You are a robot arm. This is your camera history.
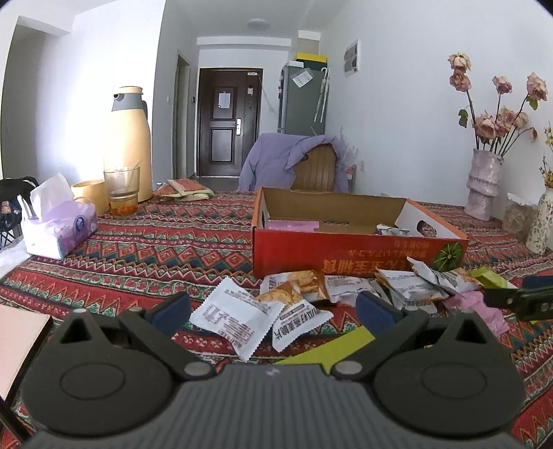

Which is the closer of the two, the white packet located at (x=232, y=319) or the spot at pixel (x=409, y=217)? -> white packet located at (x=232, y=319)
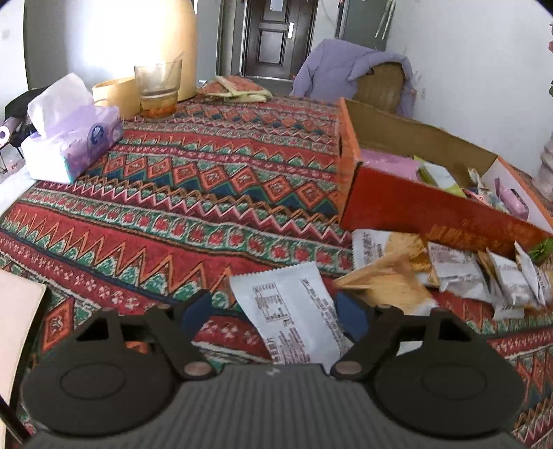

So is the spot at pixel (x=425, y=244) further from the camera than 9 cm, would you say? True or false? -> true
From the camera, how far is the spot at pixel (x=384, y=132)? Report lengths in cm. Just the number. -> 37.0
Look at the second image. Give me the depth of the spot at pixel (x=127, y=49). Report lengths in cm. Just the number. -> 192.1
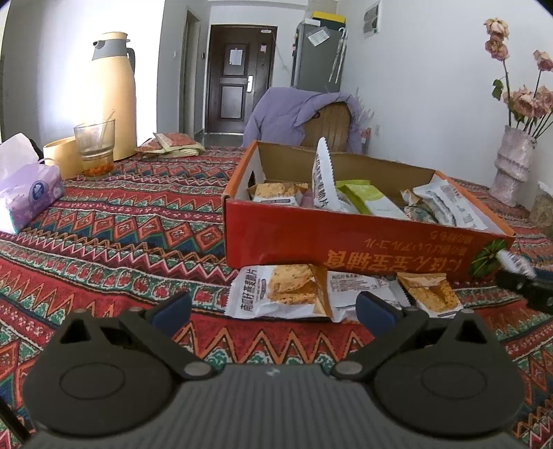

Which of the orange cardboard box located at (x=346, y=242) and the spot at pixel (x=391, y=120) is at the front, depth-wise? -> orange cardboard box located at (x=346, y=242)
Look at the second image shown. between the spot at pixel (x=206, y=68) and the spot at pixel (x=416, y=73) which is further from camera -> spot at pixel (x=206, y=68)
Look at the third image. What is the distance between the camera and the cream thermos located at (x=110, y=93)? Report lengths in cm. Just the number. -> 41.8
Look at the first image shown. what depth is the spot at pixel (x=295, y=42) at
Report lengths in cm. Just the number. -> 333.2
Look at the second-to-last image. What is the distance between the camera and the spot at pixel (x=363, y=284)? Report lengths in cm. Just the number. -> 15.6
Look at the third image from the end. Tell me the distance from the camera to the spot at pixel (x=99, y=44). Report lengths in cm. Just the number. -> 185.4
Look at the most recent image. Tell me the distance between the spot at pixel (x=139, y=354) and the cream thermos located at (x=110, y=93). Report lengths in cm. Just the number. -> 58.2
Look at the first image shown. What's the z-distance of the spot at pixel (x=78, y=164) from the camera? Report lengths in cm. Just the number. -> 236.1
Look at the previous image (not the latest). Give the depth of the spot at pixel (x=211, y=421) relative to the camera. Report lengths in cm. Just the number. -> 4.0
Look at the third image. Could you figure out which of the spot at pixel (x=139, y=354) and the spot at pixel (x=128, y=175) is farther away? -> spot at pixel (x=128, y=175)
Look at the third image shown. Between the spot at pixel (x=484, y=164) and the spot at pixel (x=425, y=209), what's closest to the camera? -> spot at pixel (x=425, y=209)
